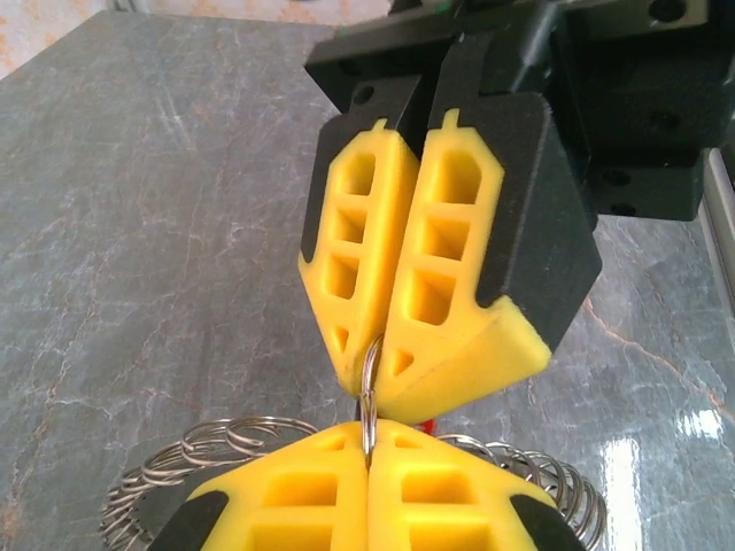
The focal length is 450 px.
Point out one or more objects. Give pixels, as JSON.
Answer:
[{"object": "small split ring", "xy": [368, 402]}]

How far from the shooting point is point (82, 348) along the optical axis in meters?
0.285

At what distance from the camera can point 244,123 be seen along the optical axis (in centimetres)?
43.1

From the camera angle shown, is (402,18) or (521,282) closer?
(521,282)

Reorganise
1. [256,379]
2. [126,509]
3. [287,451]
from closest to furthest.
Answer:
[287,451] < [126,509] < [256,379]

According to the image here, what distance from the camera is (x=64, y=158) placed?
1.349 ft

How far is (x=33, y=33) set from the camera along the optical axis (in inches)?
22.02

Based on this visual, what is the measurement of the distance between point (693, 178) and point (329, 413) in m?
0.202

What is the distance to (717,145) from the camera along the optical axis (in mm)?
96

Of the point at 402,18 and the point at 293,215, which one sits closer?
the point at 402,18

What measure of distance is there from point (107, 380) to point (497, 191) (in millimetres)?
271

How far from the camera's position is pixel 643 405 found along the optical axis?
0.244 meters

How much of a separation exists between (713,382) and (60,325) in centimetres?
40.0

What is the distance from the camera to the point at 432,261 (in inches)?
3.55

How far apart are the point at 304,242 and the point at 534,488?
75mm

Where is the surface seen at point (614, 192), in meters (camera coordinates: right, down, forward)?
(0.066, -0.022, 0.117)

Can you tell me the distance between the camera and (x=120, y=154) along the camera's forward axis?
41.1cm

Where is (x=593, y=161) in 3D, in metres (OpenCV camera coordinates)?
(0.059, -0.029, 0.114)
